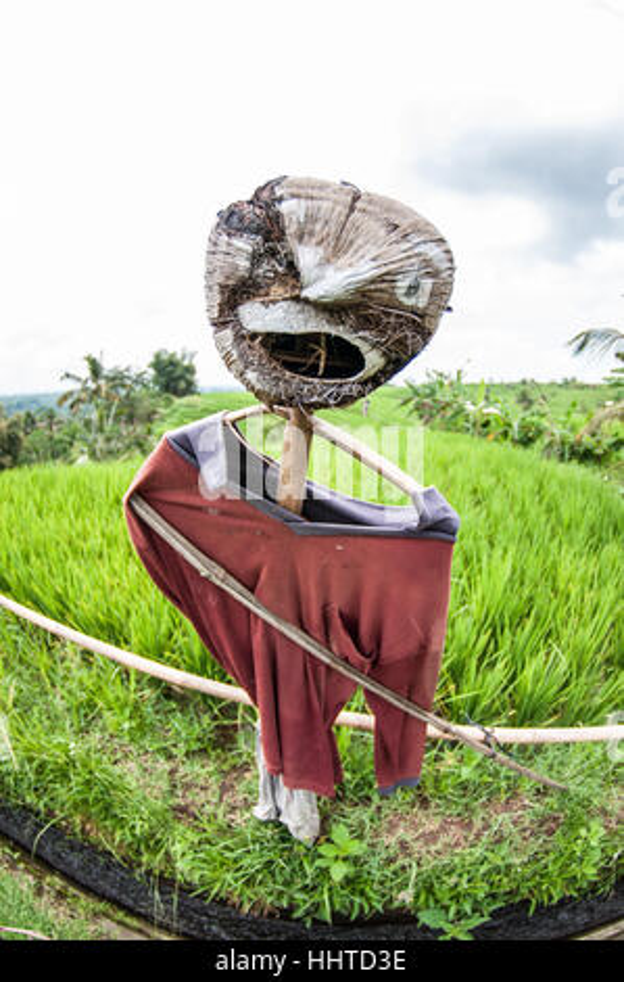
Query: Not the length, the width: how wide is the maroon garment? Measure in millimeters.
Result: Approximately 352 millimeters
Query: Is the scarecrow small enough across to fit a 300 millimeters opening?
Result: No
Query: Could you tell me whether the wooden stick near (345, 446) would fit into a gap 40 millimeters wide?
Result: Yes
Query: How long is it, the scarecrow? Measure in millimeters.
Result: Approximately 819 millimeters
